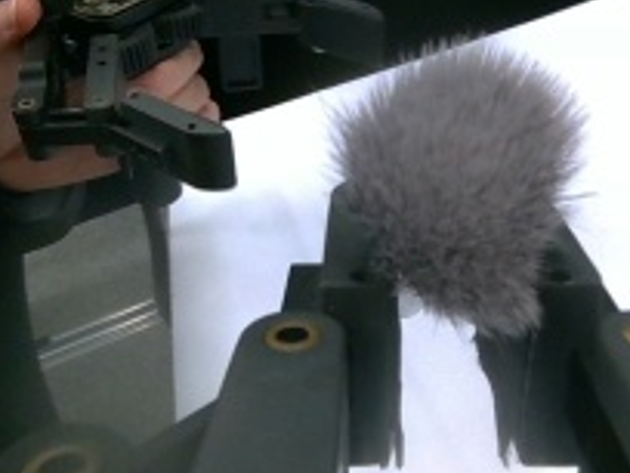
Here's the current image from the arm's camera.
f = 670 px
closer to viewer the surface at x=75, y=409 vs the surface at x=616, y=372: surface at x=616, y=372
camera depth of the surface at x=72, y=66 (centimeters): 26
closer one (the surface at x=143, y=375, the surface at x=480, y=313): surface at x=480, y=313
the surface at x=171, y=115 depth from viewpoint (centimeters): 21
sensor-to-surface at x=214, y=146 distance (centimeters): 20
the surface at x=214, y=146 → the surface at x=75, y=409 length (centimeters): 130
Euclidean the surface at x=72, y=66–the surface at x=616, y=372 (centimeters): 24
